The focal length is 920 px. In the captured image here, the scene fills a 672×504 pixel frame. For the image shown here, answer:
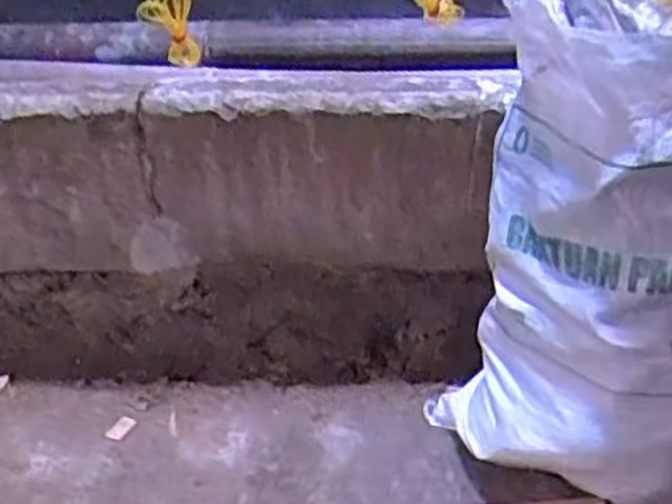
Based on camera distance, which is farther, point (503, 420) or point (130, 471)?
point (130, 471)

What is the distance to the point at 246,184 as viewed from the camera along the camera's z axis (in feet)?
3.11

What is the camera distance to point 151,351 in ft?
3.42

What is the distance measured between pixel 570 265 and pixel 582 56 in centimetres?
18.7

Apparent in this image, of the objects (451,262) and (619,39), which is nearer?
(619,39)

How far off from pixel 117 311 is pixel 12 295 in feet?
0.38

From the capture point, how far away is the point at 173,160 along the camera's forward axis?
36.62 inches

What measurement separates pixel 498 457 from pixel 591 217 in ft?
0.87

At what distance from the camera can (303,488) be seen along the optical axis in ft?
3.05

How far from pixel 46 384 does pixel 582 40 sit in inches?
27.54

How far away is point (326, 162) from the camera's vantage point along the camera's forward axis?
931 mm

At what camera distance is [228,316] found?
1026 millimetres

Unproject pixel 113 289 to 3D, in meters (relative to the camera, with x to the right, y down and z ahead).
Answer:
(-0.245, 0.041, 1.008)

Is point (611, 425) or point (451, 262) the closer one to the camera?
point (611, 425)

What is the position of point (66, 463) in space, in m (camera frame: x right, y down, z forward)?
(-0.284, 0.223, 0.964)

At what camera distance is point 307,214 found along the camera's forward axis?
0.97 meters

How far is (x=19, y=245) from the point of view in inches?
38.75

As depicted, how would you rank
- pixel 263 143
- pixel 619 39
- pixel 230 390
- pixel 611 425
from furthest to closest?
pixel 230 390 → pixel 263 143 → pixel 611 425 → pixel 619 39

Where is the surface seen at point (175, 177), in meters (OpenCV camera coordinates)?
(-0.164, -0.076, 0.940)

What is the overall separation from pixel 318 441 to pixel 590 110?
46.8 centimetres

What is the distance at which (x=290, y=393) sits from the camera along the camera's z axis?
1060 mm

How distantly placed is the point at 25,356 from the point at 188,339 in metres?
0.19

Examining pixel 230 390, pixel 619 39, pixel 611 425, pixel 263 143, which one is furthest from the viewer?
pixel 230 390
